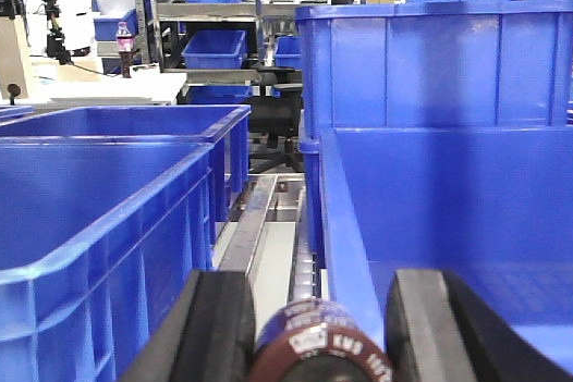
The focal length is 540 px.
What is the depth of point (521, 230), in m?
0.64
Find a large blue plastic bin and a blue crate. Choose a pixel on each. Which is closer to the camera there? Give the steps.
Large blue plastic bin: at (218, 125), depth: about 73.6 cm
Blue crate: at (475, 62), depth: about 64.2 cm
Compare the depths: 64.2 < 73.6
Answer: blue crate
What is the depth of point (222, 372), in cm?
8.4
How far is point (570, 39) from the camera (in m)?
0.64
